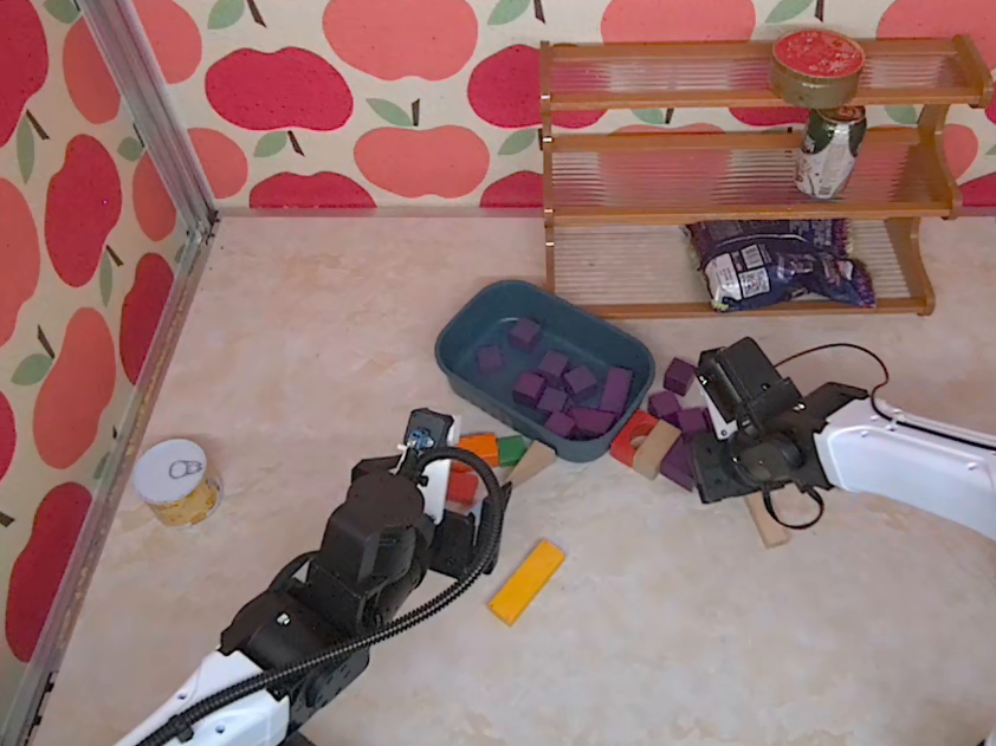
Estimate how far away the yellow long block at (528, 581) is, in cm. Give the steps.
Edge pixels: (494, 615), (561, 547)
True span ≈ 9.5 cm
Apparent span = √((561 − 494)² + (615 − 547)²) = 95 px
Focal length ≈ 870 px
Depth = focal length × true span / apparent span = 870 × 9.5 / 95 = 87.0 cm
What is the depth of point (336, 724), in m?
0.823
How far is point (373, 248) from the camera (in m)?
1.200
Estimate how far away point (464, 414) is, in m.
1.015
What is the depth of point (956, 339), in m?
1.103
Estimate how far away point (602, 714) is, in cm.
82.0
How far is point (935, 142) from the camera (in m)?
1.054
